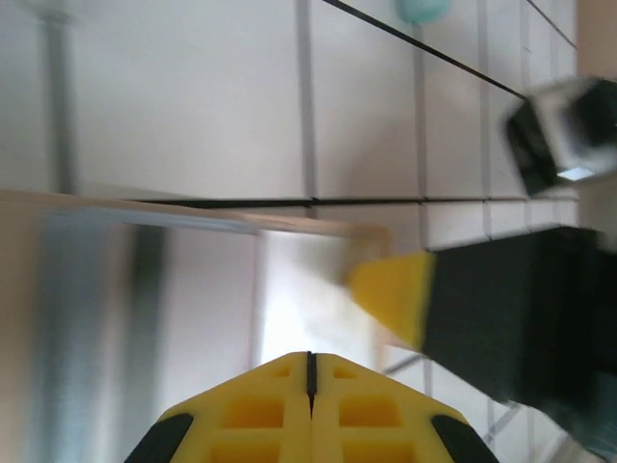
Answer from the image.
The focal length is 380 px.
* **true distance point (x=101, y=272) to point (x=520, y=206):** 371 mm
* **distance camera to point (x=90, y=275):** 117 mm
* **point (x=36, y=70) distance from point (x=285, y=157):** 93 mm
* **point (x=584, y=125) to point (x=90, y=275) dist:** 178 mm
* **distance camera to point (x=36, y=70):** 107 mm
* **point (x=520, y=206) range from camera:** 368 mm
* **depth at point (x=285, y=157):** 169 mm
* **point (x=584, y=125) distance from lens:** 138 mm
